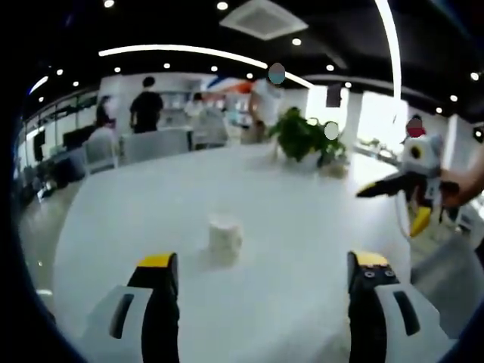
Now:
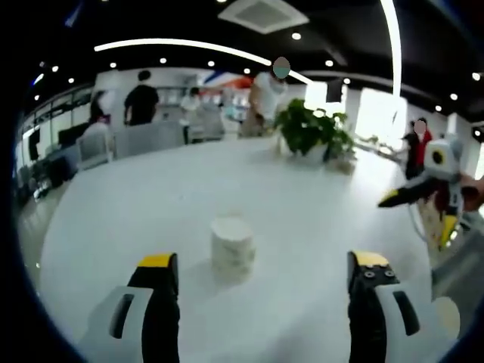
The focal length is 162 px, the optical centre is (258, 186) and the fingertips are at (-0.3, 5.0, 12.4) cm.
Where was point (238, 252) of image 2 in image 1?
[228, 240]
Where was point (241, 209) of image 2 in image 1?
[238, 212]
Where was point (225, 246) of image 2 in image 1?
[219, 236]
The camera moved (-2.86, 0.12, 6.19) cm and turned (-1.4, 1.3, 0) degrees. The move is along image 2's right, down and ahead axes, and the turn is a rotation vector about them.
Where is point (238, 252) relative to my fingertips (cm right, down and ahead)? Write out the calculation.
Match in image 1: (228, 240)
Lens distortion: small
With the camera's turn undone = (228, 240) rotated by (1.4, -1.3, 0) degrees = (224, 236)
Shift in y = 236 − 252 = -16 px
Pixels from centre = 236 − 186 = 50 px
Depth = (focal length × move down − pixels from centre × move ahead) / shift = (162 × 0.12 − 50 × 6.19) / (-16) = (19.44 − 309.5) / (-16) = -290.06 / (-16) = 18.1 cm
Right of the camera ≈ -2.4 cm
Down from the camera ≈ 8.0 cm
Offset = (right, down, depth) − fingertips = (-2.4, 8.0, 18.1) − (-0.3, 5.0, 12.4) = (-2.1, 3.0, 5.7) cm
Between the fingers? no
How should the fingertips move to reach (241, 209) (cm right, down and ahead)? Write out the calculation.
Match in image 1: (238, 212)
Lens distortion: small
With the camera's turn undone = (238, 212) rotated by (1.4, -1.3, 0) degrees = (234, 208)
Shift in x = 234 − 241 = -7 px, too small to triangulate
Depth by eye ≈ 37.5 cm
Right of the camera ≈ -3.9 cm
Down from the camera ≈ 5.5 cm
Offset = (right, down, depth) − fingertips = (-3.9, 5.5, 37.5) − (-0.3, 5.0, 12.4) = (-3.6, 0.5, 25.1) cm
Between the fingers? no
